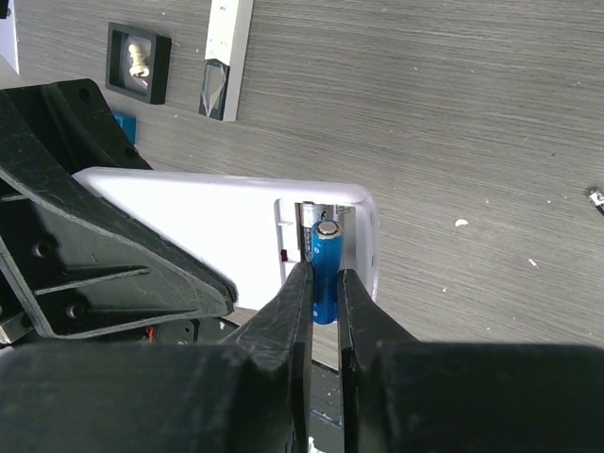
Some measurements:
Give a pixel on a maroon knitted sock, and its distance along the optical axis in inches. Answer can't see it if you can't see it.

can't see it

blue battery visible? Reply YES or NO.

YES

